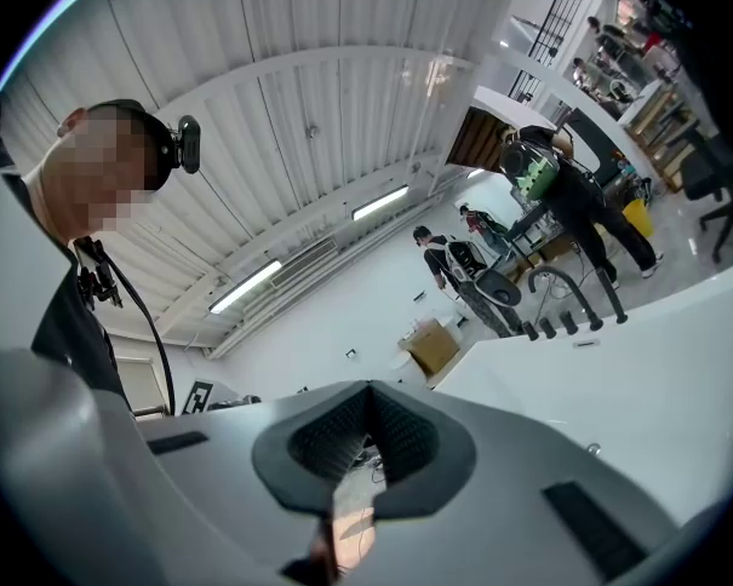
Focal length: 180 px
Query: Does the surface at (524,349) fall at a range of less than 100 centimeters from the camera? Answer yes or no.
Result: yes
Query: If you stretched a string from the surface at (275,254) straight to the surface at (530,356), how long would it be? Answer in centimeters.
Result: 273 centimeters
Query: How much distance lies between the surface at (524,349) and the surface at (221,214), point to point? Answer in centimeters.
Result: 235 centimeters
